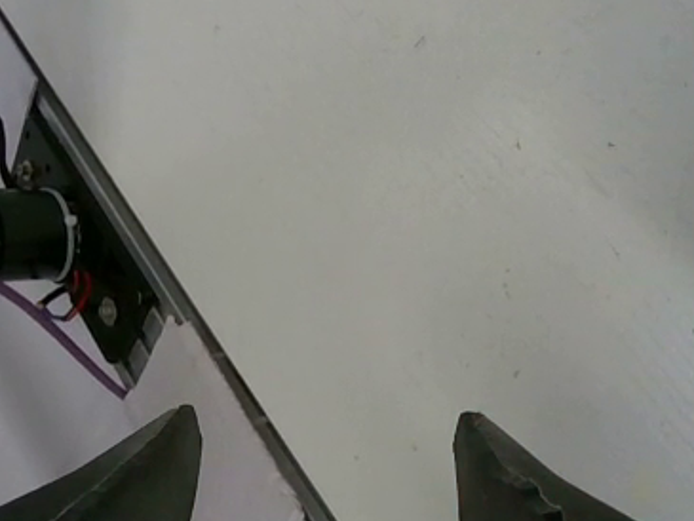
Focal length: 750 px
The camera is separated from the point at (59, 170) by 54.4 cm.
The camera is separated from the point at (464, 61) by 31.1 cm.
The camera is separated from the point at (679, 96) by 25.2 cm.
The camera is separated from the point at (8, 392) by 66.2 cm.
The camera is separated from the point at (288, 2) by 38.3 cm.
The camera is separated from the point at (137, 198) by 48.6 cm.
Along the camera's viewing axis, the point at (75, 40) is 53.3 cm out.
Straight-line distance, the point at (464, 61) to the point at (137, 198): 25.5 cm.
